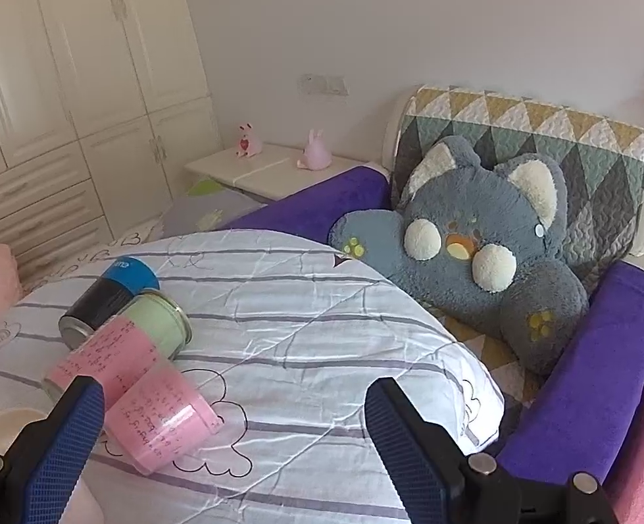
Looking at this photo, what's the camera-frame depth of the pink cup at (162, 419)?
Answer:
0.23 meters
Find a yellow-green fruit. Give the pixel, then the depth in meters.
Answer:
not visible
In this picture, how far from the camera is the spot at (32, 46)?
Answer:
1.37 meters
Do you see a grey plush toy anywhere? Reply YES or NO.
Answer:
YES
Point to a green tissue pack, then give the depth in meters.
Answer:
not visible
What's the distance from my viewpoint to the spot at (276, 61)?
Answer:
1.60 meters
